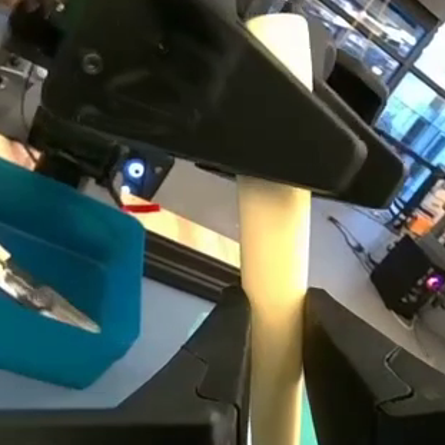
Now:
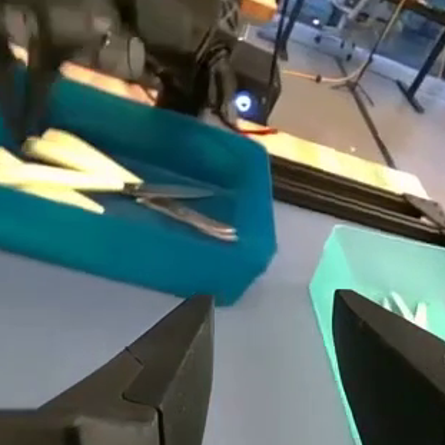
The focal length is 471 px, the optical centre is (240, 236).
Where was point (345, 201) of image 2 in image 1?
[217, 285]
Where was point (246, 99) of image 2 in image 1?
[140, 166]
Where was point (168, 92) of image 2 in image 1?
[51, 159]
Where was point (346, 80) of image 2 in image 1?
hidden
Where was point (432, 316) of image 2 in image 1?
hidden
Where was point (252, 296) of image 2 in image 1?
[109, 379]
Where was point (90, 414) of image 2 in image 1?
on the gripper
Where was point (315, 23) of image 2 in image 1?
hidden
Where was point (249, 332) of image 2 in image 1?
hidden
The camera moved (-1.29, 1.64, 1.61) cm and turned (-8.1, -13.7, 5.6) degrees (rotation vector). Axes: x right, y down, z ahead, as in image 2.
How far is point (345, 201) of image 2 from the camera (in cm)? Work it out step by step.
Same point in image 1: (217, 285)
Lens distortion: small
Corrected for the turn = (217, 285) rotated by (8.1, 13.7, -5.6) degrees = (332, 215)
Shift in y = 215 − 201 = 14 px
Pixels from centre = 215 − 236 = -21 px
Depth = (focal length × move down − pixels from centre × move ahead) / shift = (471 × 1.64 − (-21) × 1.61) / 14 = (772.44 − (-33.81)) / 14 = 806.25 / 14 = 57.6 cm
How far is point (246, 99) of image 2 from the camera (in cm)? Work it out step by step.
Same point in image 1: (140, 166)
Lens distortion: small
Corrected for the turn = (140, 166) rotated by (8.1, 13.7, -5.6) degrees = (243, 103)
Shift in y = 103 − 99 = 4 px, too small to triangulate
Depth ≈ 193.1 cm
